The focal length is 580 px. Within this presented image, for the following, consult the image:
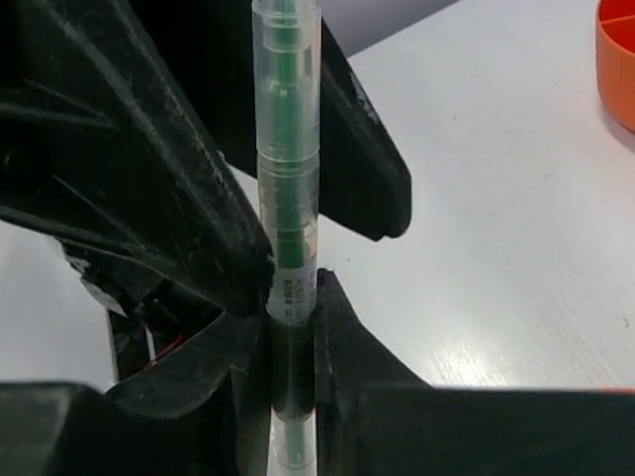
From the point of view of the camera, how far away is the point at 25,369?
0.554 meters

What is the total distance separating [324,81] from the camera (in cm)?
10.3

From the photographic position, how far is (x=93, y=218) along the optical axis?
108 mm

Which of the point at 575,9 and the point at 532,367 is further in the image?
the point at 575,9

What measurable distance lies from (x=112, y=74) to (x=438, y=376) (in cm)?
37.1

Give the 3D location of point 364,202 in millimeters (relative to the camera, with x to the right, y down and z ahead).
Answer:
(9, -7, 106)

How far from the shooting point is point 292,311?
10.9 cm

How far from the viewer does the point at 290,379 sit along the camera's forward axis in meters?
0.118

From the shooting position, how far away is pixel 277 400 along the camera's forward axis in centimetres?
12.2

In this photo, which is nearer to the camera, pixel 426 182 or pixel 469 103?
pixel 426 182

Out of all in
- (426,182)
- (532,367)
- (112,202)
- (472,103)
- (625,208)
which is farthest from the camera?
(472,103)

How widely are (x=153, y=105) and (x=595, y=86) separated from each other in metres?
0.536

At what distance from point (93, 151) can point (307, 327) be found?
0.166 ft

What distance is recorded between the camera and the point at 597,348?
389 millimetres

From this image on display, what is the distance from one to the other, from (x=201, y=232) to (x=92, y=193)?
3.5 centimetres

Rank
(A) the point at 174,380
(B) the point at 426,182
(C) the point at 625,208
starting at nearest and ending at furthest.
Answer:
(A) the point at 174,380 → (C) the point at 625,208 → (B) the point at 426,182

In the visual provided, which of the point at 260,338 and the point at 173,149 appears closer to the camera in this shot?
the point at 173,149

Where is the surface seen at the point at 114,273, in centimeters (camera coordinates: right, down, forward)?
(-14.2, 2.4, 40.3)

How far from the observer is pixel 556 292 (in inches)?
16.62

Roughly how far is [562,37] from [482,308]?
0.322 m

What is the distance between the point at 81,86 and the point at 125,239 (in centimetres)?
2.7

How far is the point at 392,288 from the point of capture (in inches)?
18.59

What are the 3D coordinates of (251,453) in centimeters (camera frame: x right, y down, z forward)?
(-1.1, 3.7, 10.0)
